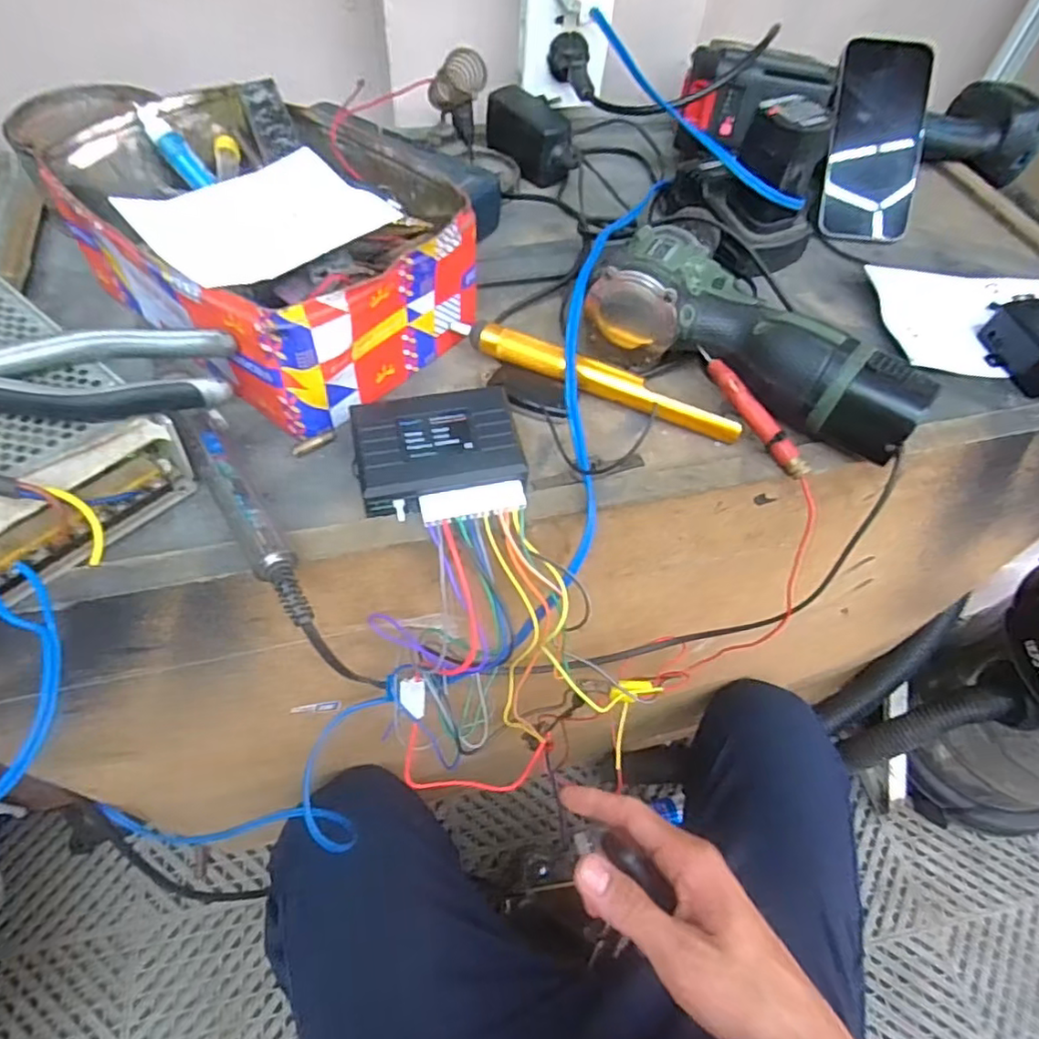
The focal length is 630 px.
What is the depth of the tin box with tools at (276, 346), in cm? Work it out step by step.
Endpoints: (41, 94), (407, 379)
True size: about 28.8 cm
Apparent size = sqrt((407 - 41)^2 + (379 - 94)^2) = 464 px
Depth = focal length * true size / apparent size = 630 * 28.8 / 464 = 39.1 cm
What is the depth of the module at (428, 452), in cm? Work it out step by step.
Endpoints: (354, 470), (518, 432)
True size: about 8.9 cm
Apparent size = sqrt((518 - 354)^2 + (470 - 432)^2) = 168 px
Depth = focal length * true size / apparent size = 630 * 8.9 / 168 = 33.4 cm
